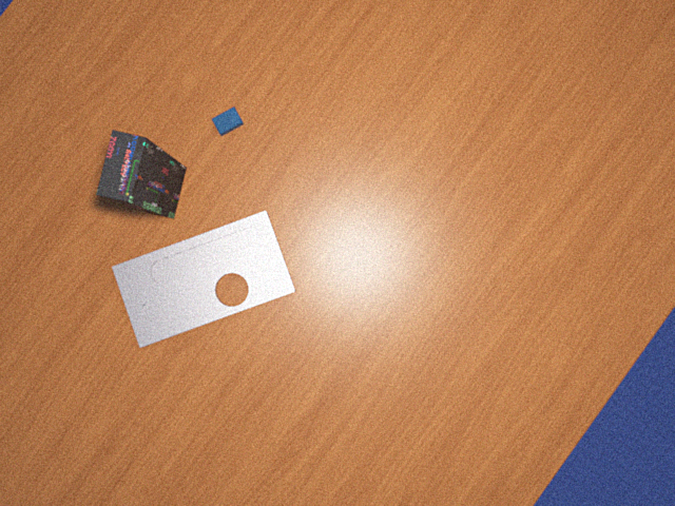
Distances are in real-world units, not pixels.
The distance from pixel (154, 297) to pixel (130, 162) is 19.6 cm.
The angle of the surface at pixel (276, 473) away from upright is 90 deg.
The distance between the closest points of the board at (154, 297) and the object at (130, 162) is 3.0 cm.
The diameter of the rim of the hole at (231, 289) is 4.1 cm.
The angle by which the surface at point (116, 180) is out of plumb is 90 deg.
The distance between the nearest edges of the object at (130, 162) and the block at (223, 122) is 5.8 cm.
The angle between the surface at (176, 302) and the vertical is 90 deg.
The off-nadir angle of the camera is 3 deg.
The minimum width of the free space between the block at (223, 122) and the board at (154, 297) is 10.7 cm.
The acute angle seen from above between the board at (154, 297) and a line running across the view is 20 deg.
